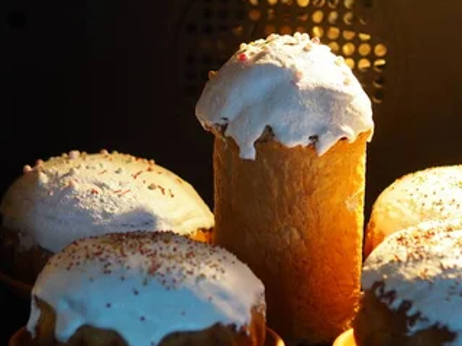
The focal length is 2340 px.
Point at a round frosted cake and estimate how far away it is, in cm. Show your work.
Pixel: (148, 310)
Edges: (32, 304), (264, 313)
Span in pixels = sqrt((264 - 32)^2 + (313 - 304)^2) = 232 px
Actual span ≈ 14.7 cm
Distance = focal length * actual span / span in pixels = 2340 * 14.7 / 232 = 148.3 cm
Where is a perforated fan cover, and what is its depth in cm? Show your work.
Pixel: (281, 13)
Edges: (183, 18), (375, 15)
Span in pixels = sqrt((375 - 183)^2 + (18 - 15)^2) = 192 px
Actual span ≈ 14.1 cm
Distance = focal length * actual span / span in pixels = 2340 * 14.1 / 192 = 171.8 cm
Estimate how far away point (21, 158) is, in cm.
174.3
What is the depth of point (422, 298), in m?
1.48
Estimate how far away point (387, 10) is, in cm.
170.6
